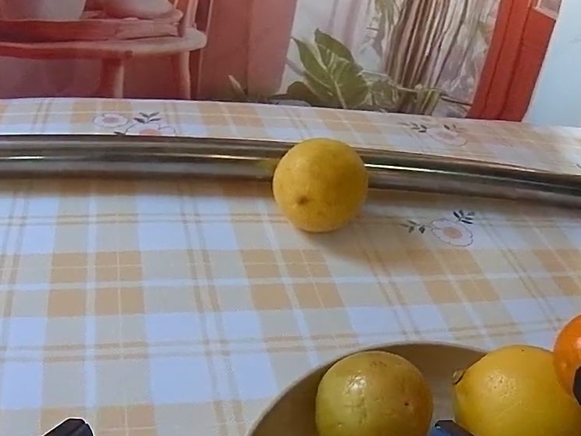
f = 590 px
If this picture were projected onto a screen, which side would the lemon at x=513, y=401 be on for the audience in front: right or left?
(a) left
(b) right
(b) right
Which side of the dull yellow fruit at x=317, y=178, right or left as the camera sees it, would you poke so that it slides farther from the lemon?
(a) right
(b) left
(a) right
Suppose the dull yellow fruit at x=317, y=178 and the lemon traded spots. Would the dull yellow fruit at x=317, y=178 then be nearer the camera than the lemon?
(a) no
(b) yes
(b) yes
